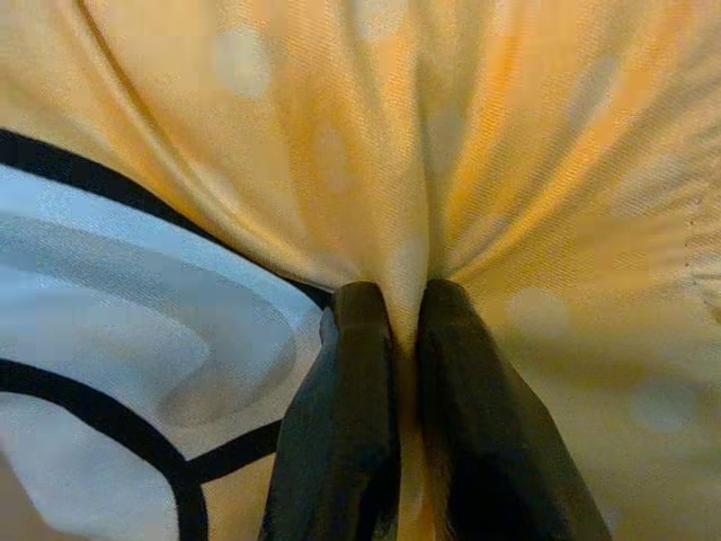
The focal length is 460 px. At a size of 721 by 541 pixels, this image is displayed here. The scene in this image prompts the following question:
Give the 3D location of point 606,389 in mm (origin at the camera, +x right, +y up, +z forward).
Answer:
(52, -26, 96)

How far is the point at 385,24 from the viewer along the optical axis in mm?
73

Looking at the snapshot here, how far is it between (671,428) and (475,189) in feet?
0.216

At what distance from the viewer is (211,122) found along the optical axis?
0.084 m

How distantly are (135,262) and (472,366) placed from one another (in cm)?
6.8

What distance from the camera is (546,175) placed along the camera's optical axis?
8.4cm

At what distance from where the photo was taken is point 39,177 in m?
0.088

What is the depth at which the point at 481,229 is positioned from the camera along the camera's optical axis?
90mm

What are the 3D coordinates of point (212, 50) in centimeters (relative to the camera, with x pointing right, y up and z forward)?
(-2.5, 3.8, 7.9)

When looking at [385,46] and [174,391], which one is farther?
[174,391]

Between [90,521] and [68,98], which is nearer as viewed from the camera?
[68,98]

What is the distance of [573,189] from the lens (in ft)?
0.278

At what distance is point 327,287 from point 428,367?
0.033 metres

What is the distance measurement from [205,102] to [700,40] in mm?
84

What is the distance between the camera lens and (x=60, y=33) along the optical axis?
80 mm

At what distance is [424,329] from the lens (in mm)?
74

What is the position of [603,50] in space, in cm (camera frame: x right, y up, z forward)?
(4.1, 3.6, 7.5)

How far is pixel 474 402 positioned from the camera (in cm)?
6.2

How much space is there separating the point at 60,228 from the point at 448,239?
7.6 cm

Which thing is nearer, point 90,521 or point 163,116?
point 163,116

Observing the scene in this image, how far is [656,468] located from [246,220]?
100 millimetres
